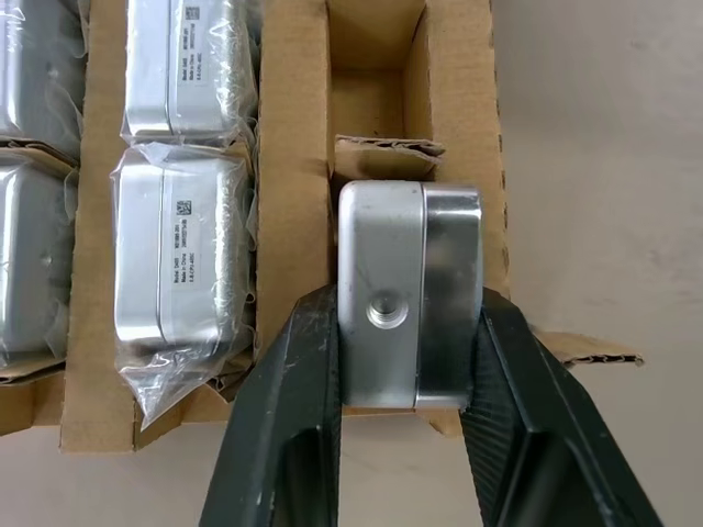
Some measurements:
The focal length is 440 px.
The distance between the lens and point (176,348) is four inches.
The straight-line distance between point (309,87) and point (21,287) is three inches.
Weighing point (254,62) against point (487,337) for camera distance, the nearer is point (487,337).
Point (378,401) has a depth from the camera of three inches.
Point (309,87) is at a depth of four inches.
